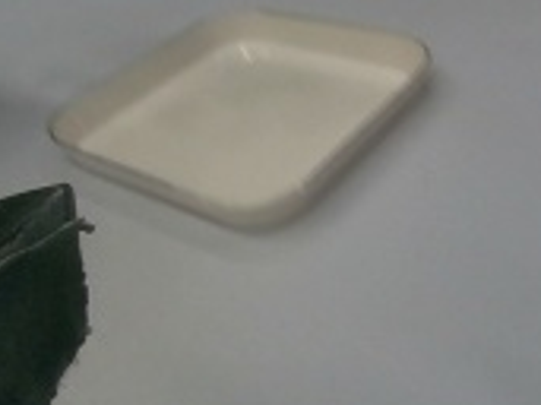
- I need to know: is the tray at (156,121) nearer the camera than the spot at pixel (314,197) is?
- no
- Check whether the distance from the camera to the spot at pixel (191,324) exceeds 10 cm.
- yes
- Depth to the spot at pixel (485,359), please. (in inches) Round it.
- The depth is 8 in.
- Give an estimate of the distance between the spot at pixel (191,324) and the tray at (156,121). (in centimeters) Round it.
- Roughly 14 cm in a straight line.
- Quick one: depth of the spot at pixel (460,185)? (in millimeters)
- 281 mm, roughly.
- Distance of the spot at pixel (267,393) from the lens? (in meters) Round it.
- 0.22 m or so.
